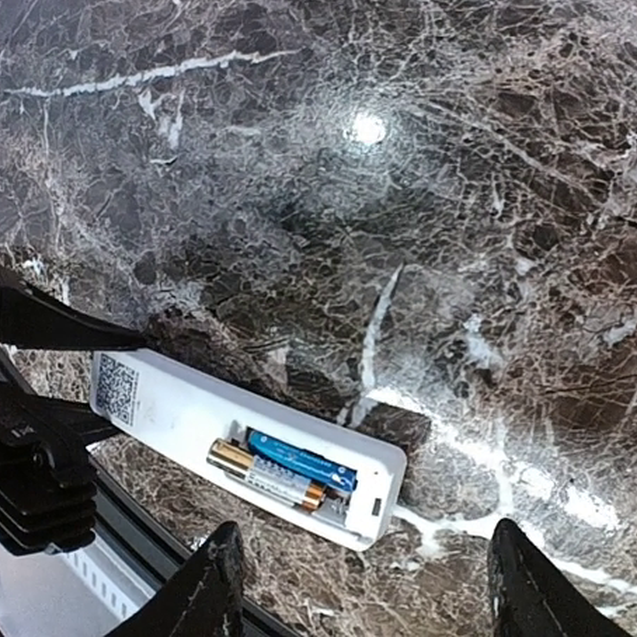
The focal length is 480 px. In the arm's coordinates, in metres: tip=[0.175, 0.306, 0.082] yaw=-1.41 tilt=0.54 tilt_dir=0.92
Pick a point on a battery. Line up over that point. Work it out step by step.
Battery: pixel (254, 469)
Going straight down, the gripper lands at: (447, 439)
Gap right in the picture ≈ -0.060 m
Gap up in the picture ≈ -0.009 m
Picture right, in the arm's axes = (cos(yaw), sin(yaw)) = (cos(-1.41), sin(-1.41)) = (0.160, -0.987)
Picture up, in the arm's axes = (-sin(yaw), cos(yaw)) = (0.987, 0.160)
Move = gap right × picture right + gap up × picture up = -0.060 × (0.160, -0.987) + (-0.009) × (0.987, 0.160) = (-0.018, 0.058) m
Target = tip + move = (0.175, 0.306) + (-0.018, 0.058) = (0.157, 0.364) m
Length of the move = √((-0.018)² + 0.058²) = 0.061 m
Lined up before moving (within 0.02 m)? 0.061 ≥ 0.02, so no
